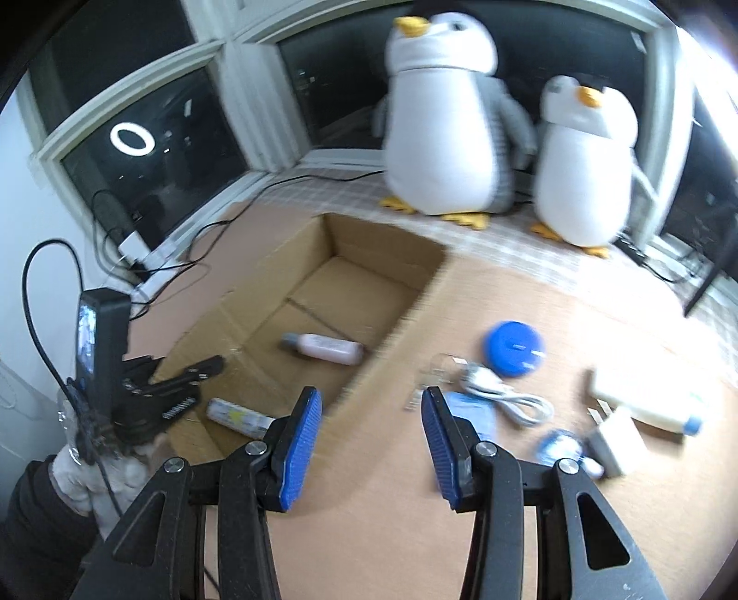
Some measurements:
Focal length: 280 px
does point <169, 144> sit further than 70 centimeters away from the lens nope
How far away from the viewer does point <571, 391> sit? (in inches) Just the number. 7
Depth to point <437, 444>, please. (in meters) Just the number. 0.09
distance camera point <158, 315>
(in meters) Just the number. 0.37
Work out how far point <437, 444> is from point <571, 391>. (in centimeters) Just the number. 18
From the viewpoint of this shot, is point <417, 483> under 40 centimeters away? yep
